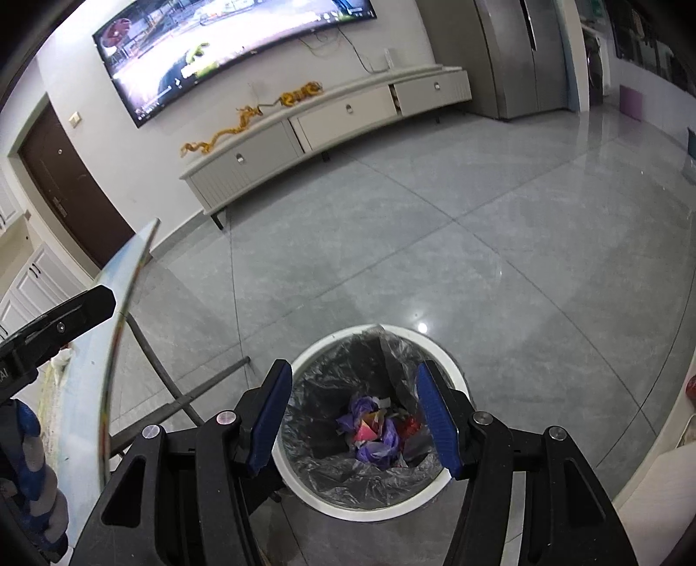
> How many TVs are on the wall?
There is one TV on the wall.
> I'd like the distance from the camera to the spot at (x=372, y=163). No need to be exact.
Somewhere near 1260 mm.
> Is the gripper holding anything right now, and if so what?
No, the jaws are open and nothing is held between them.
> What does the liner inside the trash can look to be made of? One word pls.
Plastic
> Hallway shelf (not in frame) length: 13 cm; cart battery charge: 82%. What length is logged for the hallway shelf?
13 cm
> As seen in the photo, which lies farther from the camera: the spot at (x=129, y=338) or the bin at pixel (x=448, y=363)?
Looks like the spot at (x=129, y=338).
